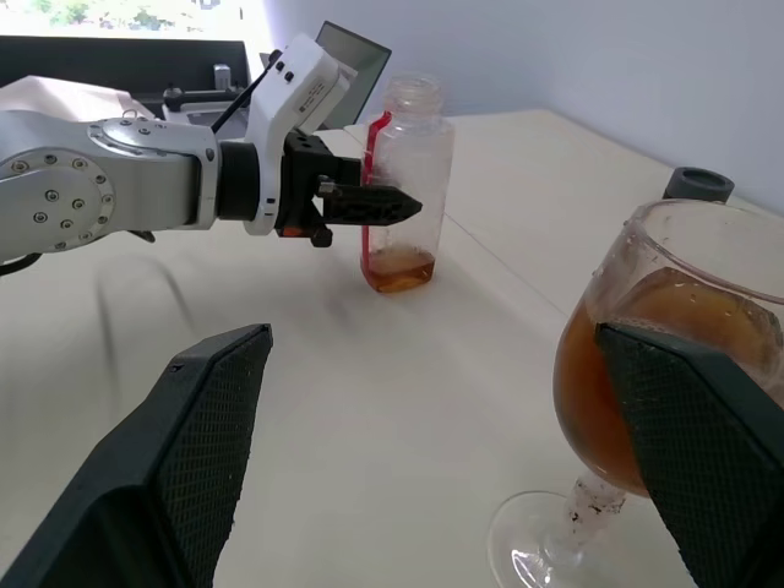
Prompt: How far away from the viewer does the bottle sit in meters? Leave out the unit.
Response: 0.313

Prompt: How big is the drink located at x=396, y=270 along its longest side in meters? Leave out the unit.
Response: 0.057

